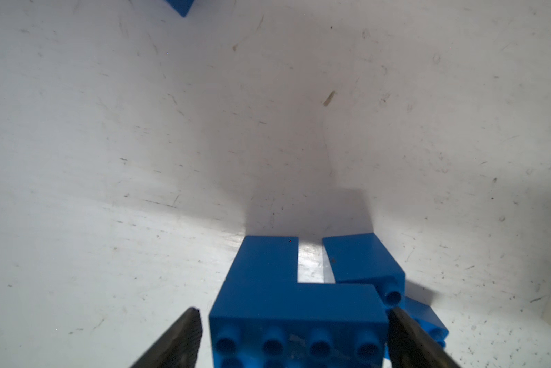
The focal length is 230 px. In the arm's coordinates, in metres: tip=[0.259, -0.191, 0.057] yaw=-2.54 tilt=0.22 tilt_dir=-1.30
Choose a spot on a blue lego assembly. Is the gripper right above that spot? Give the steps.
Blue lego assembly: at (297, 335)
Where the gripper would land: (292, 317)
Offset right in the image ~ 0.001 m
Offset up in the image ~ 0.007 m, ignoring height (the point only appears below the landing spot because of the viewpoint)
Image right, in the arm's axes = (cos(yaw), sin(yaw)) = (cos(-2.54), sin(-2.54)) = (-0.824, -0.566)
Image up, in the arm's axes = (-sin(yaw), cos(yaw)) = (0.566, -0.824)
Move = offset right * image right + offset up * image up = 0.001 * (-0.824, -0.566) + 0.007 * (0.566, -0.824) = (0.003, -0.006) m
Target = tip + move = (0.259, -0.191) + (0.003, -0.006) = (0.262, -0.197) m
Distance to move = sqrt(0.003**2 + (-0.006)**2) = 0.007 m
Lined up (within 0.02 m)? 0.007 < 0.02, so yes
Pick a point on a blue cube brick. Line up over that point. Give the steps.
Blue cube brick: at (361, 261)
Where the gripper would land: (292, 317)
Offset right in the image ~ 0.036 m
Offset up in the image ~ 0.012 m
Image right, in the arm's axes = (cos(yaw), sin(yaw)) = (cos(-2.54), sin(-2.54)) = (-0.824, -0.566)
Image up, in the arm's axes = (-sin(yaw), cos(yaw)) = (0.566, -0.824)
Move = offset right * image right + offset up * image up = 0.036 * (-0.824, -0.566) + 0.012 * (0.566, -0.824) = (-0.023, -0.030) m
Target = tip + move = (0.259, -0.191) + (-0.023, -0.030) = (0.236, -0.221) m
Distance to move = sqrt((-0.023)**2 + (-0.030)**2) = 0.038 m
Lined up before moving (within 0.02 m)? 0.038 >= 0.02, so no
